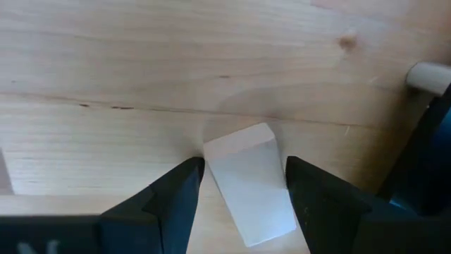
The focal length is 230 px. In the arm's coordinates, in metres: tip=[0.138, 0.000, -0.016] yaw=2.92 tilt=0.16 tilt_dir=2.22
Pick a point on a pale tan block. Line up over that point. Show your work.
Pale tan block: pixel (251, 184)
Going straight down, the gripper lands at: (248, 166)
Gap right in the picture ≈ 0.000 m
Gap up in the picture ≈ -0.004 m
Picture right, in the arm's axes = (cos(yaw), sin(yaw)) = (cos(2.92), sin(2.92)) = (-0.976, 0.220)
Picture up, in the arm's axes = (-sin(yaw), cos(yaw)) = (-0.220, -0.976)
Move = gap right × picture right + gap up × picture up = 0.000 × (-0.976, 0.220) + (-0.004) × (-0.220, -0.976) = (0.001, 0.004) m
Target = tip + move = (0.138, 0.000) + (0.001, 0.004) = (0.139, 0.004) m
Distance to move = √(0.001² + 0.004²) = 0.004 m
Lined up already (within 0.02 m)? 0.004 < 0.02, so yes
